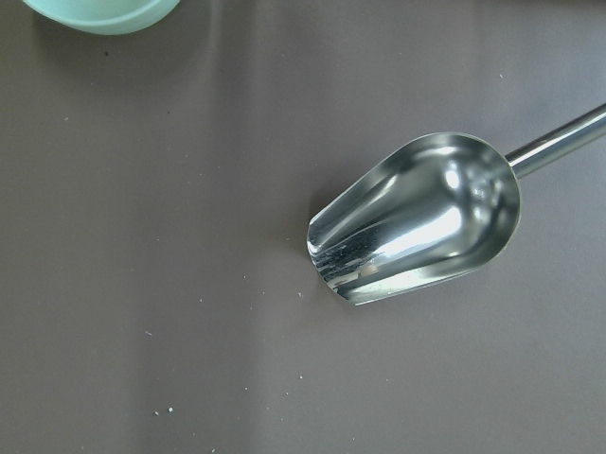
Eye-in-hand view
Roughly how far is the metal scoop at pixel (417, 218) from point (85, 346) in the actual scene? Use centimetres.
26.5 cm
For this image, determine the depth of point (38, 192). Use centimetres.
33.3 cm
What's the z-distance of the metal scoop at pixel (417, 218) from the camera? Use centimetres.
30.7 cm
